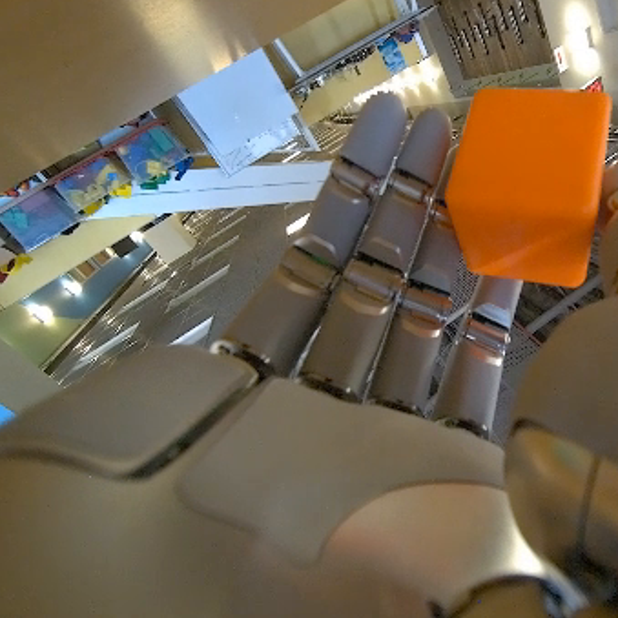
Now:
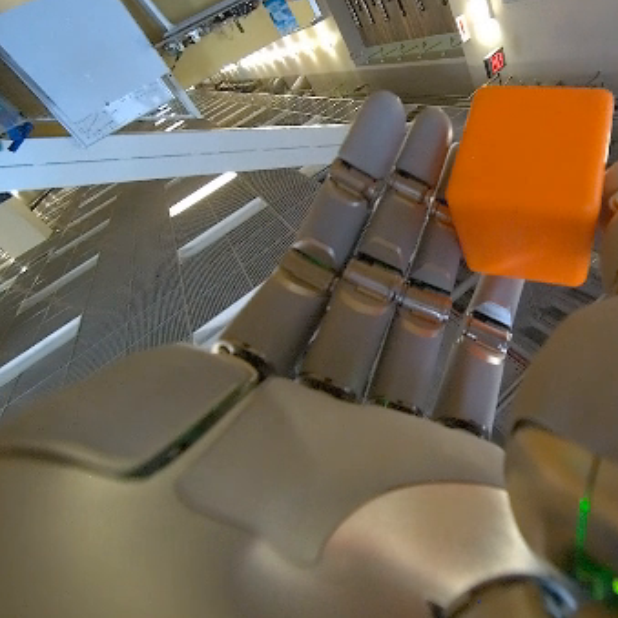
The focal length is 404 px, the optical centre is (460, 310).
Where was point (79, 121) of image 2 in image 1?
[226, 154]
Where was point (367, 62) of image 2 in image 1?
[465, 94]
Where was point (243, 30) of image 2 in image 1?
[359, 72]
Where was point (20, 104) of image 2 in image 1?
[187, 142]
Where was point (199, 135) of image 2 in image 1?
[315, 165]
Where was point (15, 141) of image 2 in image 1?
[180, 172]
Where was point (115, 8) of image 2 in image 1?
[261, 61]
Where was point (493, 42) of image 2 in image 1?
[591, 71]
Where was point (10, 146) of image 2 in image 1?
[176, 176]
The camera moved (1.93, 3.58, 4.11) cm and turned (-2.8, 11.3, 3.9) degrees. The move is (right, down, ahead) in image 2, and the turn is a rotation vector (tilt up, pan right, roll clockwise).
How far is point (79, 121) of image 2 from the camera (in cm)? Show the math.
In image 1: (226, 154)
Lens distortion: small, but non-square pixels can throw off triangulation
Depth by eye ≈ 345.6 cm
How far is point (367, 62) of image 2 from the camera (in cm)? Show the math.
In image 1: (465, 94)
Lens distortion: small, but non-square pixels can throw off triangulation
Depth by eye ≈ 763.1 cm
